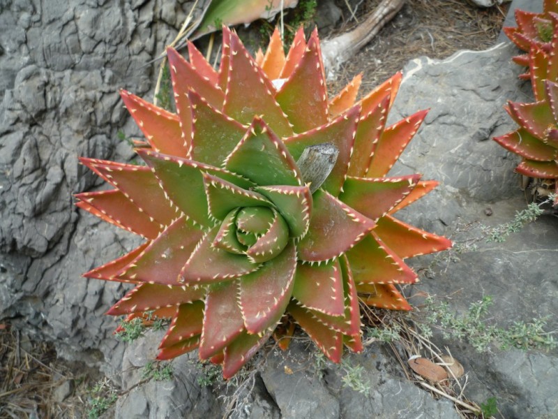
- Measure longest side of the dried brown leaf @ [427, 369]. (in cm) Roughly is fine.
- About 4 centimeters, I think.
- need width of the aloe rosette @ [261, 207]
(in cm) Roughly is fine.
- Maybe 31 centimeters.
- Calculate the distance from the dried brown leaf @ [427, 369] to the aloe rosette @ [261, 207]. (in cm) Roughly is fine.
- Around 25 centimeters.
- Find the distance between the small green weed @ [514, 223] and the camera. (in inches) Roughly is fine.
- The depth is 24 inches.
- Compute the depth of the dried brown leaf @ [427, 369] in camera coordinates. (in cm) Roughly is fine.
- Depth: 58 centimeters.
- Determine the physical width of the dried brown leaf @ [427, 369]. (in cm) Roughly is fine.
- Approximately 2 centimeters.
